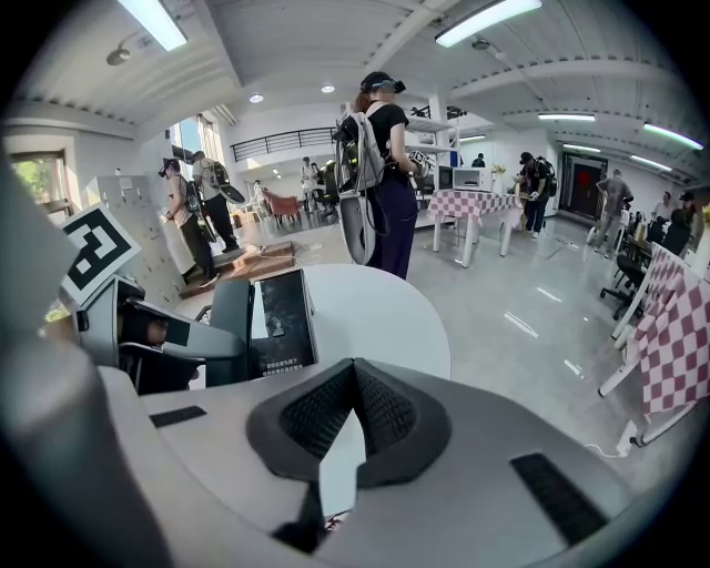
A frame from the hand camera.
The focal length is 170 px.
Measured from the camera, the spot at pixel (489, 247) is 2.0 m away.
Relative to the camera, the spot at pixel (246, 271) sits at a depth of 2.0 m.
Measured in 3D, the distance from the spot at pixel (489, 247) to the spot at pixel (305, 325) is 2.8 m.
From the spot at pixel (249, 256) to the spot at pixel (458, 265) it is 2.8 m.
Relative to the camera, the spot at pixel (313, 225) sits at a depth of 3.0 m.
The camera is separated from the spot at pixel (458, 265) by 1.7 m.
